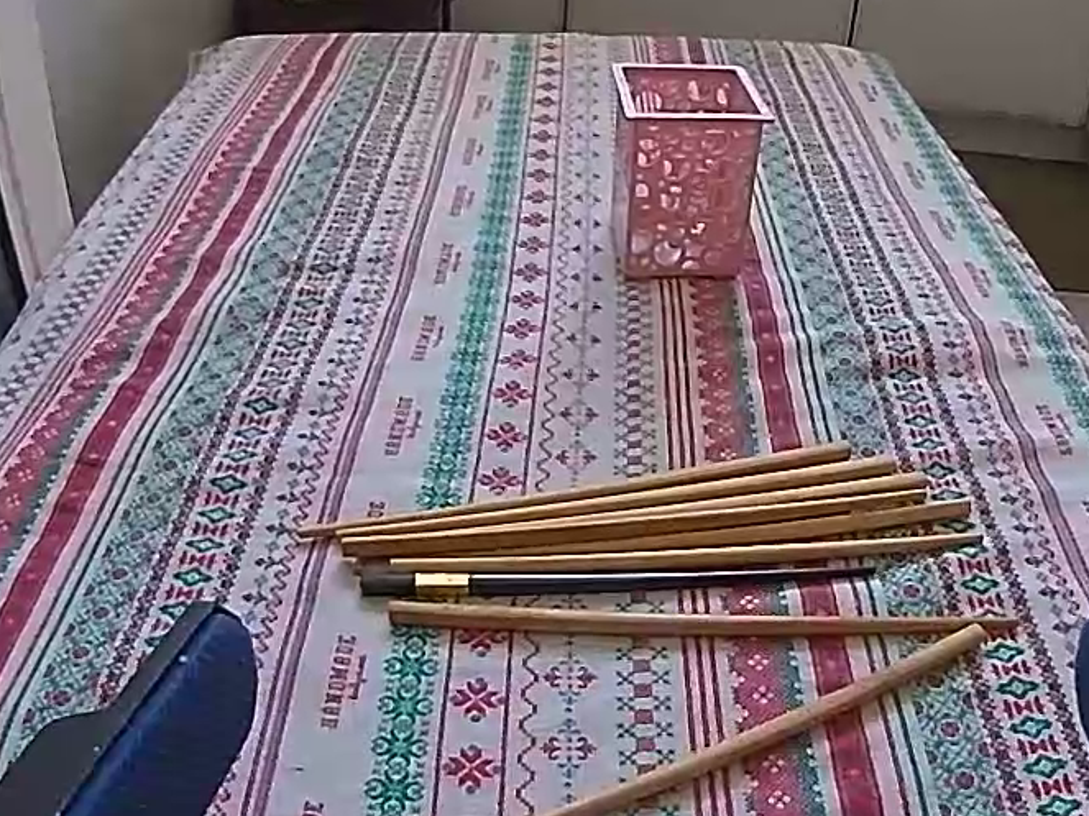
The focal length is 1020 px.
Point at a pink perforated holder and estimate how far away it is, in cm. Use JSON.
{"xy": [685, 168], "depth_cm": 52.5}
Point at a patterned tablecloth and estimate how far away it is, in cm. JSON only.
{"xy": [280, 409], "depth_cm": 44.2}
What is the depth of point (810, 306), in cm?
55.3
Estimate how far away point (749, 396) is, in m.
0.48
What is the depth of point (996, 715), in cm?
33.4
